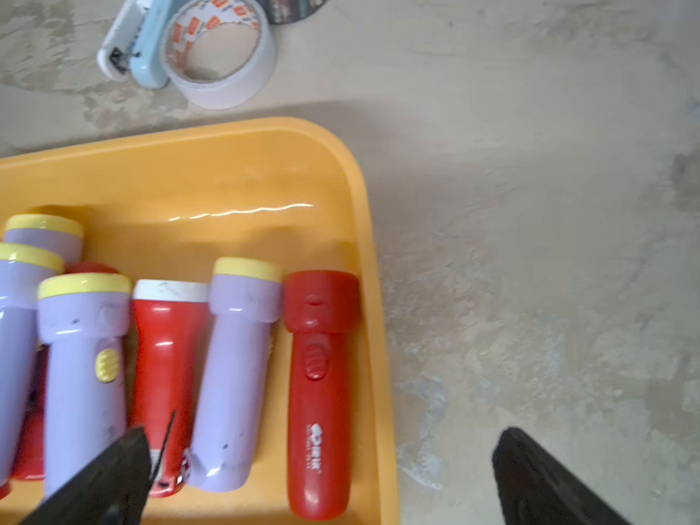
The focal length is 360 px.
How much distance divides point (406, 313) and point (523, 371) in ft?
0.247

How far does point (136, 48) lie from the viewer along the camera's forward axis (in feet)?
0.896

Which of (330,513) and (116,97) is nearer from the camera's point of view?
(330,513)

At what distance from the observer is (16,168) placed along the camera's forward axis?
20.9 cm

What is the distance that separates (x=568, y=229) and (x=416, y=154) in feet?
0.359

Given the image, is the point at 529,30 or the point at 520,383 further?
the point at 529,30

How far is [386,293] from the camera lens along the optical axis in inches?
9.56

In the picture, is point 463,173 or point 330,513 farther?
point 463,173

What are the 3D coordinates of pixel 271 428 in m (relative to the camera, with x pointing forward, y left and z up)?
(0.227, 0.051, -0.098)

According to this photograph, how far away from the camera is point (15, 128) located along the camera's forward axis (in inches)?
11.95

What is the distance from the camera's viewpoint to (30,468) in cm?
19.8

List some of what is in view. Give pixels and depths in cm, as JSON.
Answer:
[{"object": "lone red flashlight", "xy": [320, 392], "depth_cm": 19.5}]

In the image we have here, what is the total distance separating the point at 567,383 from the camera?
0.731ft

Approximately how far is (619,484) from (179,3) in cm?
44.4

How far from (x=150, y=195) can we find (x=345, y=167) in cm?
15.6

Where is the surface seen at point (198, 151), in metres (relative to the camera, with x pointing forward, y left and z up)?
(0.211, 0.094, 0.064)

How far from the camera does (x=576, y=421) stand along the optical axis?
0.716 ft

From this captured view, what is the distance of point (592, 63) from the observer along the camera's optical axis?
0.268 m
